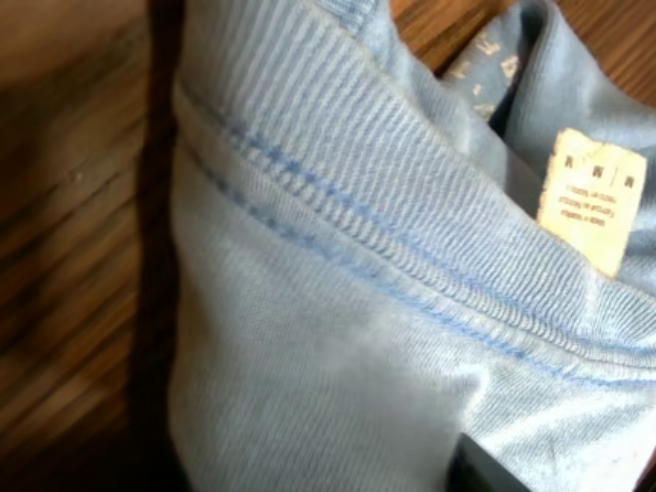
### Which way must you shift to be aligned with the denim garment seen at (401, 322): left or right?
right

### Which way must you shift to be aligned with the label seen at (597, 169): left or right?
right

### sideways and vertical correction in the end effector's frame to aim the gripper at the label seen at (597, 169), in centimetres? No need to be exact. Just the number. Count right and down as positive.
[5, -5]

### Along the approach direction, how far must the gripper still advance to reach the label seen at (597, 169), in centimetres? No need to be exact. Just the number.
2

